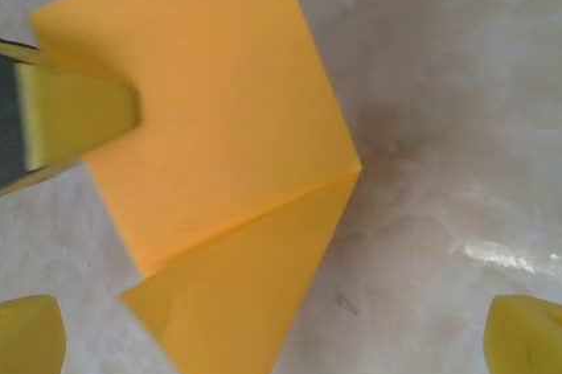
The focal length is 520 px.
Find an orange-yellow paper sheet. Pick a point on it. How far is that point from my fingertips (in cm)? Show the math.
Where the fingertips would meet: pixel (276, 320), depth ~ 9.3 cm
Orange-yellow paper sheet: pixel (226, 190), depth ~ 17.2 cm
Ahead = object depth - fingertip depth = 17.2 - 9.3 = 7.9 cm
Right of the fingertips ~ -1.6 cm
Down from the fingertips ~ -1.3 cm
Straight-line distance = sqrt(ahead**2 + right**2 + down**2) = sqrt(7.9**2 + (-1.6)**2 + (-1.3)**2) = 8.2 cm
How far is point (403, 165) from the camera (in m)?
0.222
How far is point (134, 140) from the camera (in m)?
0.174
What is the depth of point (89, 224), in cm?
39.4
